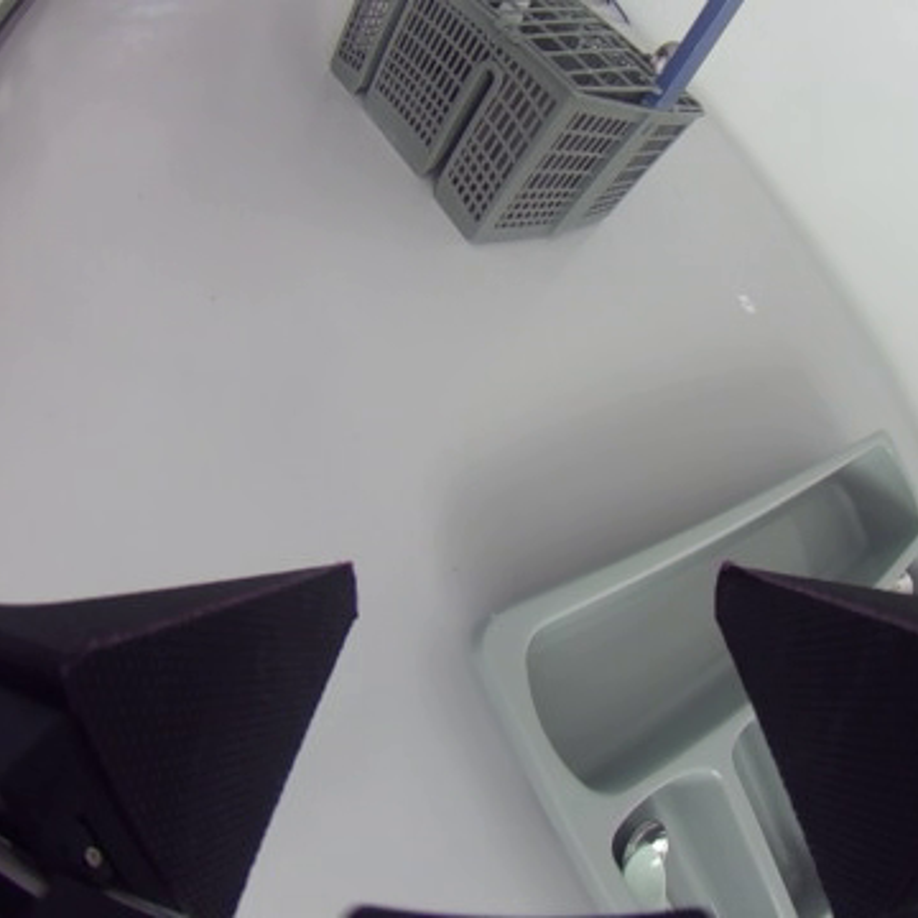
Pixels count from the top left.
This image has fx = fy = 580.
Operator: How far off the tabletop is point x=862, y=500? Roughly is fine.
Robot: About 2 cm.
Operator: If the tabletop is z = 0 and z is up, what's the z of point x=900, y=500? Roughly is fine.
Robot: About 5 cm.
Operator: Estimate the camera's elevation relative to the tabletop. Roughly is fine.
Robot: About 22 cm.
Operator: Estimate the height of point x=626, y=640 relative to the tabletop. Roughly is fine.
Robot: About 0 cm.
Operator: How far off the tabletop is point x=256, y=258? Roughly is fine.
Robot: About 0 cm.
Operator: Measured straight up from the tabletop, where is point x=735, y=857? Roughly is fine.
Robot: About 3 cm.
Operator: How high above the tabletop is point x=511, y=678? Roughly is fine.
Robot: About 3 cm.
